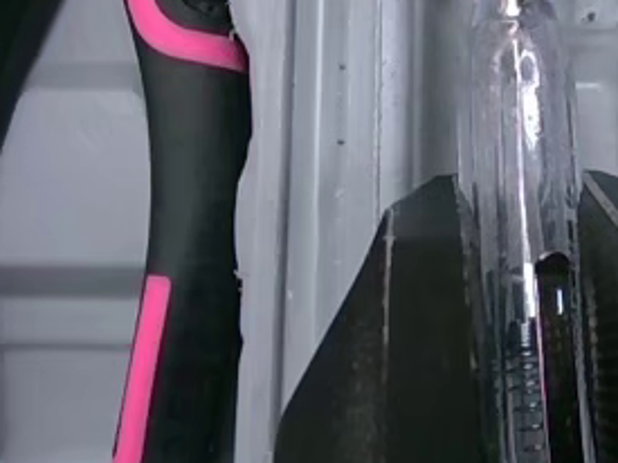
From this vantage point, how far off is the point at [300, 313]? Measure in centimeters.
10.8
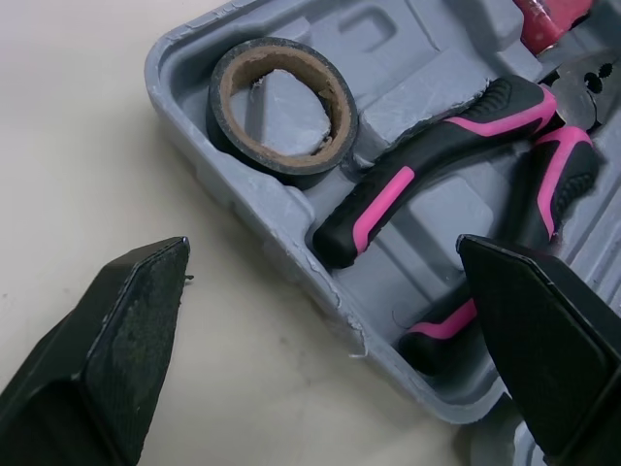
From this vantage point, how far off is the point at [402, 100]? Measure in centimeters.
11.9
